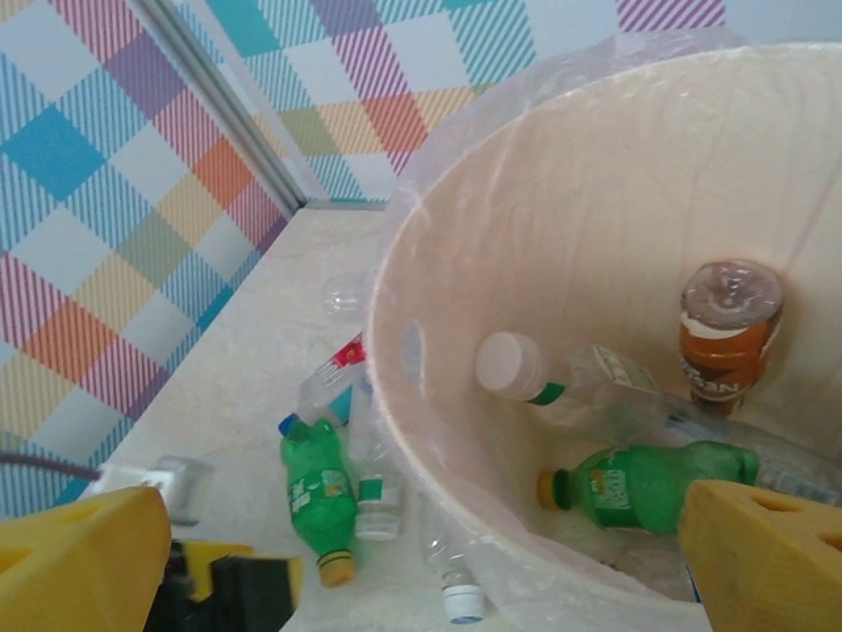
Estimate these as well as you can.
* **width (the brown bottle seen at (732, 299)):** 54 millimetres.
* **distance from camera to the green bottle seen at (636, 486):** 355 millimetres.
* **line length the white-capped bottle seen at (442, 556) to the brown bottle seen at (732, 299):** 285 millimetres.
